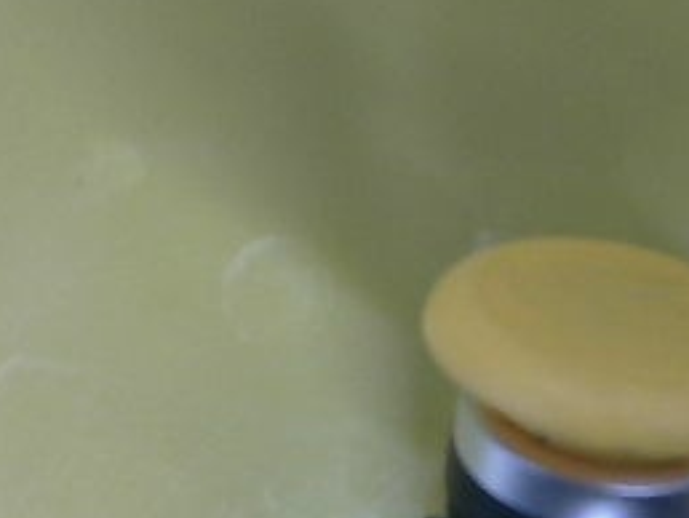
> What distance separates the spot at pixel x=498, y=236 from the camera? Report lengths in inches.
about 7.0 in
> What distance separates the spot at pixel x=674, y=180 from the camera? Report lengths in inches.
about 6.8 in
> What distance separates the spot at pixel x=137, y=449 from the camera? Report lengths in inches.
about 7.5 in
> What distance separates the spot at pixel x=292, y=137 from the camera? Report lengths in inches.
about 7.1 in
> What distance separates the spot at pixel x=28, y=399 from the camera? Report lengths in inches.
about 7.6 in
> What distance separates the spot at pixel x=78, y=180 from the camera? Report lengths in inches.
about 7.3 in
